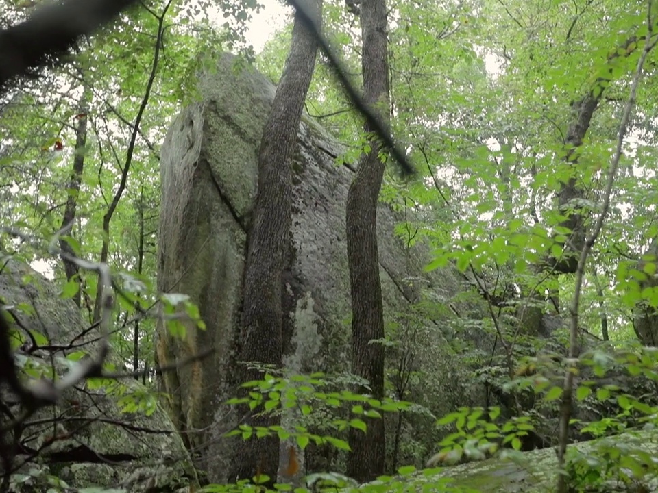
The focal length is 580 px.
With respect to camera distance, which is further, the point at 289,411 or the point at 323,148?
the point at 323,148

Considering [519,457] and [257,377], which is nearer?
[519,457]

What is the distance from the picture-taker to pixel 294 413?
22.3 feet

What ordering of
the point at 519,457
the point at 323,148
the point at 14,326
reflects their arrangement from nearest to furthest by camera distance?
the point at 519,457
the point at 14,326
the point at 323,148

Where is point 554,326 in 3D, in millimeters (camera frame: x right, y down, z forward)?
(4413, 1581, 11535)

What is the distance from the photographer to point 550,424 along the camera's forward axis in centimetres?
758

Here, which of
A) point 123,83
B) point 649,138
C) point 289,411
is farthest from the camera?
point 649,138

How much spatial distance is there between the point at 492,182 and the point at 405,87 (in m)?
4.25

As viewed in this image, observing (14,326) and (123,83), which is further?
(123,83)

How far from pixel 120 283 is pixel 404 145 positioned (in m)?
4.86

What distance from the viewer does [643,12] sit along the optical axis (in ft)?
10.6

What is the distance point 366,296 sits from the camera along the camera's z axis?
692 cm

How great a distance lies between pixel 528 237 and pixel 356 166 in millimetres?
7986

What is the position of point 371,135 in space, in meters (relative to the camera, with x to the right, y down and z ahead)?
(0.44, -1.14, 5.93)

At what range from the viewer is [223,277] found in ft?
26.5

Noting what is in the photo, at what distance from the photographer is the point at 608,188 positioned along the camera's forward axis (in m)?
2.63

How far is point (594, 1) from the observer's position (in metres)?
11.1

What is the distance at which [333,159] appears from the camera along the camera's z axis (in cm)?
1047

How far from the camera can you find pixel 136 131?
8.13ft

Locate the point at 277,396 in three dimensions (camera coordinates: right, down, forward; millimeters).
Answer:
(-233, 679, 2616)

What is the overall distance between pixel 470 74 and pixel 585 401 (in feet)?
35.5

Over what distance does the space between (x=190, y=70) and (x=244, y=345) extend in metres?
3.26

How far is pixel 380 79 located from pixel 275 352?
3.71 meters
